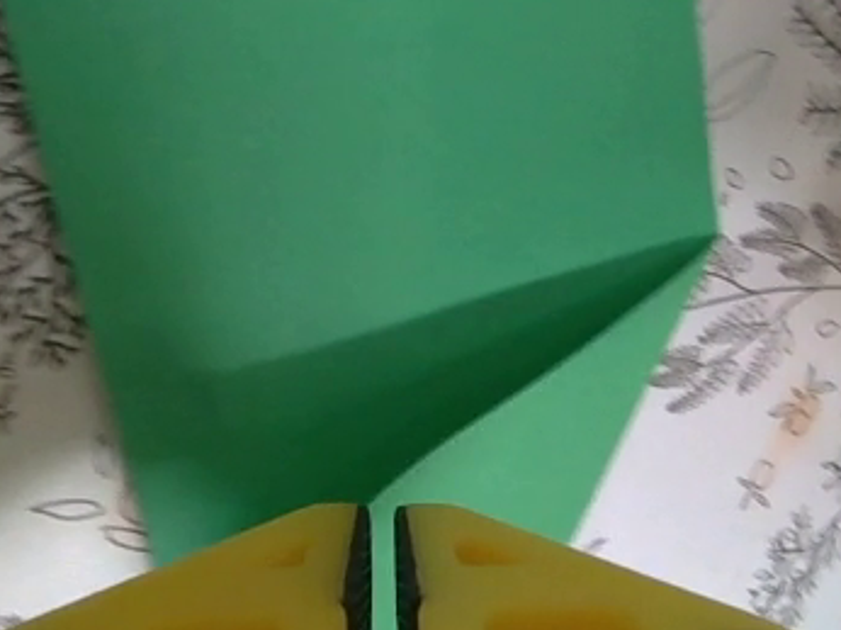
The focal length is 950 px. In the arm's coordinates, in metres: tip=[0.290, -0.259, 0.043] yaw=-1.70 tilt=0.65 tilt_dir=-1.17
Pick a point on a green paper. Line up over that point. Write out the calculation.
Green paper: at (336, 52)
Where the gripper would land: (270, 461)
Error right in the image ≈ 0.010 m
Error up in the image ≈ 0.048 m
Image right, in the arm's axes = (cos(yaw), sin(yaw)) = (cos(-1.70), sin(-1.70)) = (-0.129, -0.992)
Image up, in the arm's axes = (-sin(yaw), cos(yaw)) = (0.992, -0.129)
Move = error right * image right + error up * image up = 0.010 * (-0.129, -0.992) + 0.048 * (0.992, -0.129) = (0.046, -0.016) m
Goal = tip + move = (0.290, -0.259) + (0.046, -0.016) = (0.336, -0.275) m
Distance to move = sqrt(0.046^2 + (-0.016)^2) = 0.049 m
Lined up to begin with (within 0.02 m)? 0.049 >= 0.02, so no
